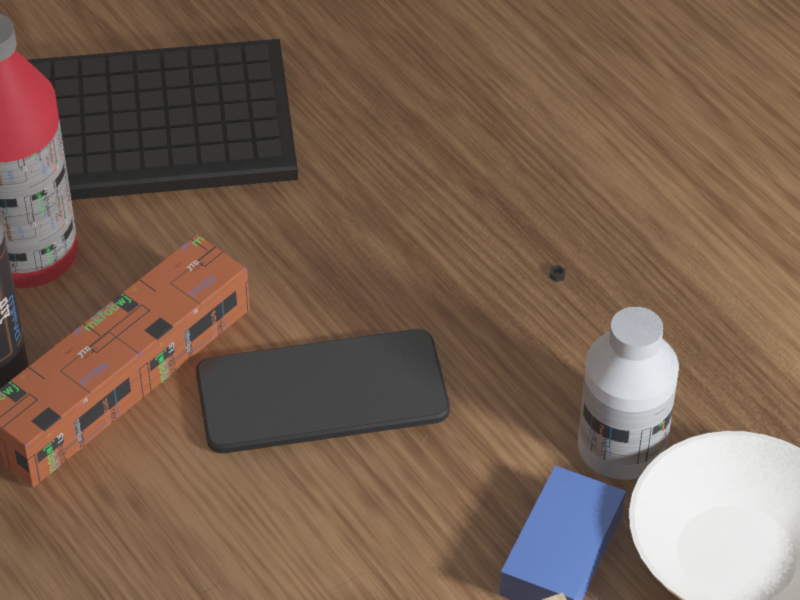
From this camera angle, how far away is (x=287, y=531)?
1.359 metres

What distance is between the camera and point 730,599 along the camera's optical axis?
1.324 metres

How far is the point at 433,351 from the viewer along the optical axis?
1440mm

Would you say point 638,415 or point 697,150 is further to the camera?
point 697,150

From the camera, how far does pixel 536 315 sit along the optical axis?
4.825ft

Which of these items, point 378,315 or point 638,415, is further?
point 378,315

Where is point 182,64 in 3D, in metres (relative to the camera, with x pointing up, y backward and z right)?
(0.164, -1.598, -0.152)

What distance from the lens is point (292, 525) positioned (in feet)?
4.469

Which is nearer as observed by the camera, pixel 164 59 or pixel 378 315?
pixel 378 315

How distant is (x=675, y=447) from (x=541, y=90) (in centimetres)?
35.0

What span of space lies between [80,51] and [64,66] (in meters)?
0.038

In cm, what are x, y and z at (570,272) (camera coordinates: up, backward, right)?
(1.8, -149.5, 11.1)

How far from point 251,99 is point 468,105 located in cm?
15.1

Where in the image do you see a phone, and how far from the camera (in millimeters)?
(321,391), 1418 millimeters

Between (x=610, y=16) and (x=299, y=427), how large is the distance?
0.438 meters

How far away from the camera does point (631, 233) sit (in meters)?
1.518

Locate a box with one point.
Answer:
[118,357]

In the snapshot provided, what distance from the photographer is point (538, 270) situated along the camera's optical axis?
149.6 centimetres

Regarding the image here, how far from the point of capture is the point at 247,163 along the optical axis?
60.60 inches
